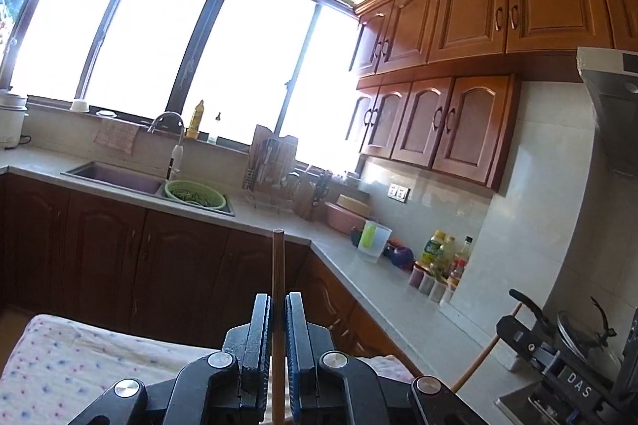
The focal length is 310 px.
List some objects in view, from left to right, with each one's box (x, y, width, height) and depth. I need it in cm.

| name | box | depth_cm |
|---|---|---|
| green plastic basket | [164, 180, 62, 30] | 140.5 |
| yellow bottle | [186, 100, 18, 39] | 161.6 |
| clear plastic container | [358, 221, 34, 39] | 126.4 |
| clear plastic container | [408, 262, 17, 27] | 111.1 |
| clear plastic container | [419, 272, 17, 24] | 105.6 |
| clear plastic container | [429, 280, 18, 23] | 100.5 |

